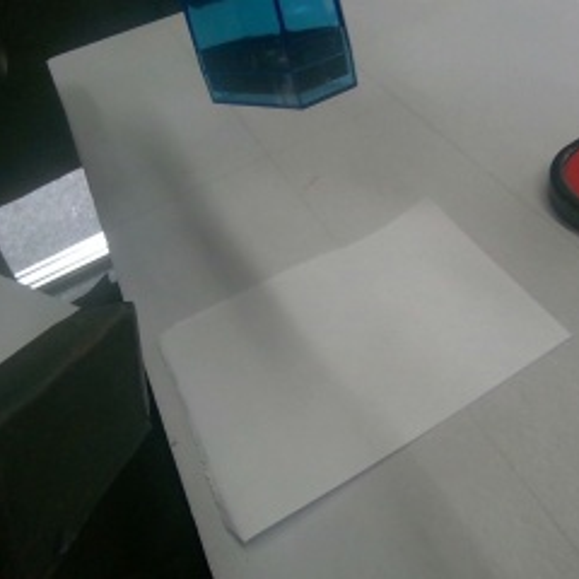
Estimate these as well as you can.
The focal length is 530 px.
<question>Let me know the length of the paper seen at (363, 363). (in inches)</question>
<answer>6.0</answer>
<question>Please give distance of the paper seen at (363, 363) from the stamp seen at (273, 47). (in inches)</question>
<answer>5.0</answer>
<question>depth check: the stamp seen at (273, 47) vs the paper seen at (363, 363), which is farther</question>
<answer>paper</answer>
